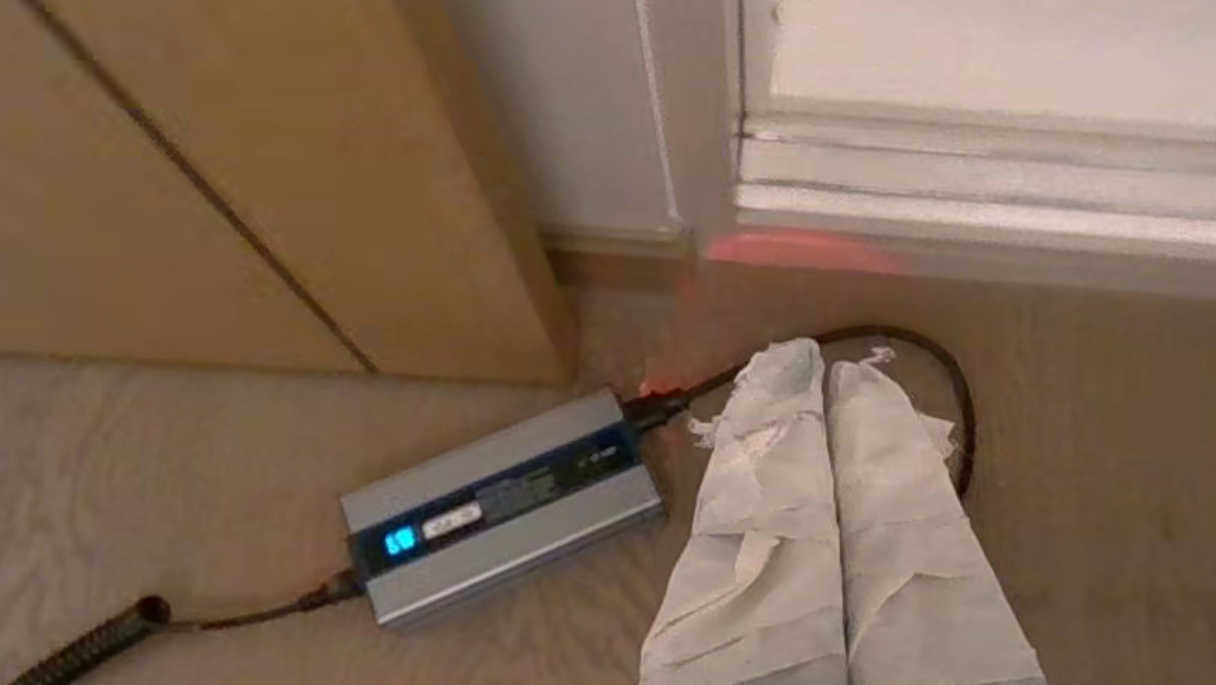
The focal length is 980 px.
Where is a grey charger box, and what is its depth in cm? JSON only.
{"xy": [548, 487], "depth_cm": 68.5}
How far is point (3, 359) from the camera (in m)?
0.785
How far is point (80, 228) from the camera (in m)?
0.575
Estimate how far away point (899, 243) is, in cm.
76.0
